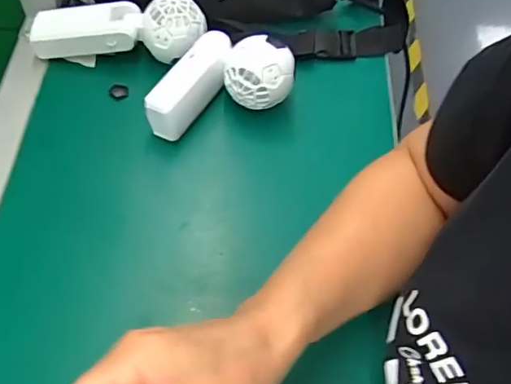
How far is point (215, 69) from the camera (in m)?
0.431
